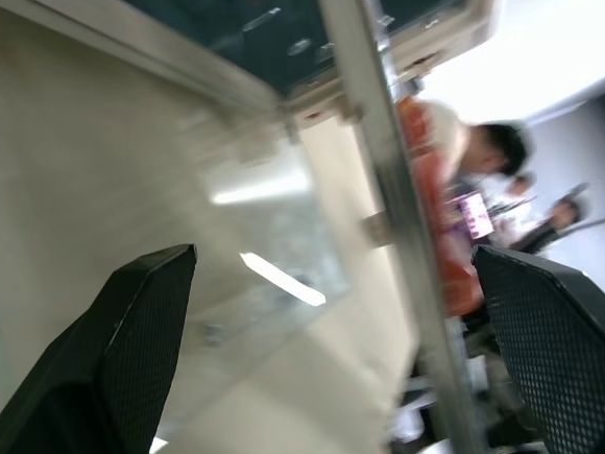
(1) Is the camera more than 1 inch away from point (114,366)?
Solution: yes
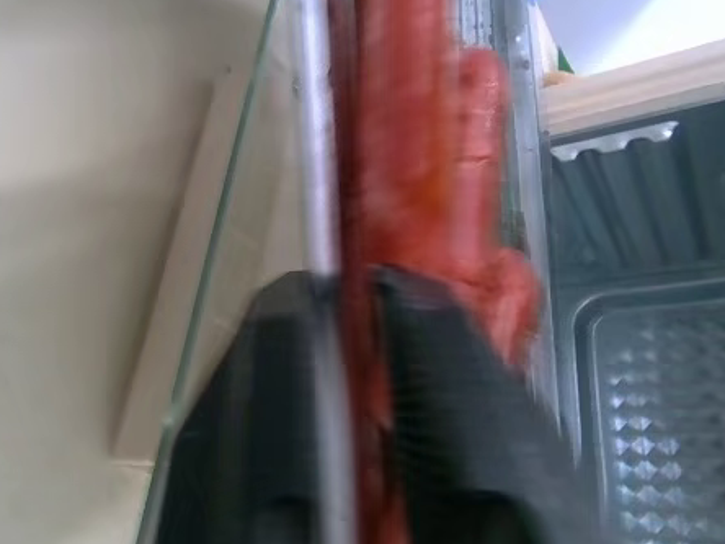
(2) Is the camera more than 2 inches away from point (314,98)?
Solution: yes
